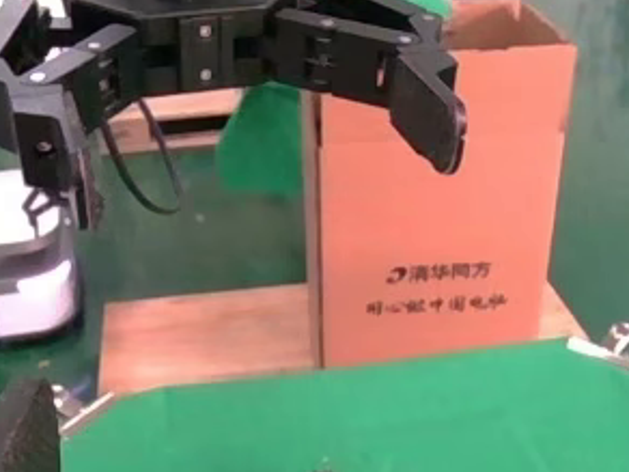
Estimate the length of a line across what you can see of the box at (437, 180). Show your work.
Physical span ≈ 41.4 cm
Edges: (315, 186), (558, 176)
Span in pixels = sqrt((558 - 315)^2 + (186 - 176)^2) = 243 px
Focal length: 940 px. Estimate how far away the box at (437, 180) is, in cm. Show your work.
Distance = focal length * physical span / span in pixels = 940 * 41.4 / 243 = 160.1 cm
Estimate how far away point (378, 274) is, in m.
1.69
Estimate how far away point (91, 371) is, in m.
2.40
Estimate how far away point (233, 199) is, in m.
3.11
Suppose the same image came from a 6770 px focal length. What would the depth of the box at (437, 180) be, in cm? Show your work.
Distance = focal length * physical span / span in pixels = 6770 * 41.4 / 243 = 1153.4 cm
